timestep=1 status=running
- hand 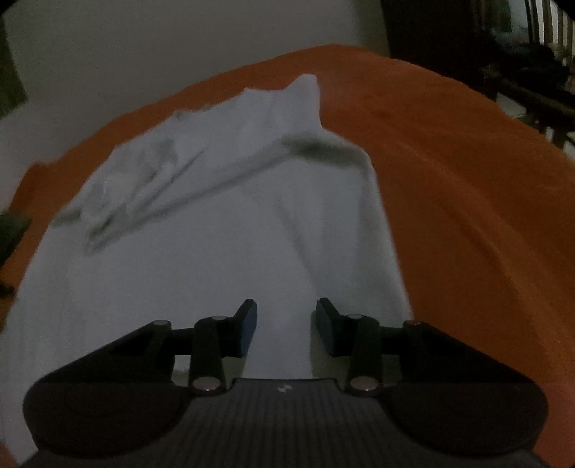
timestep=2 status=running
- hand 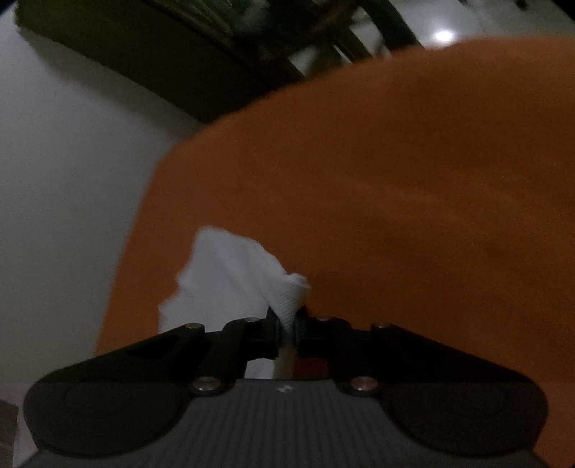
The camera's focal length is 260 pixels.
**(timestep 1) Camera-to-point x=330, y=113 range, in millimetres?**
366 millimetres

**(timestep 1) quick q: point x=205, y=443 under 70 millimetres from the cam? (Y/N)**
Y

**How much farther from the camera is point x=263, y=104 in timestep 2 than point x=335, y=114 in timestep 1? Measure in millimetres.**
132 millimetres

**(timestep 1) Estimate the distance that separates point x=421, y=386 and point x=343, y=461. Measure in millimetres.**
28 millimetres

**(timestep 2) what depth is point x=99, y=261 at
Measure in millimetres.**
895 millimetres

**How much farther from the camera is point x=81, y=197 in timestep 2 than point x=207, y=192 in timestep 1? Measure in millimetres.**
540 millimetres

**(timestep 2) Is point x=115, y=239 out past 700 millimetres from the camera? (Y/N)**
Y

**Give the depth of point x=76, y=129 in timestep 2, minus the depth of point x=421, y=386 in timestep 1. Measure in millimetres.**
709 millimetres

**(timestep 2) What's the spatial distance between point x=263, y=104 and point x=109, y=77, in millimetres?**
911 millimetres

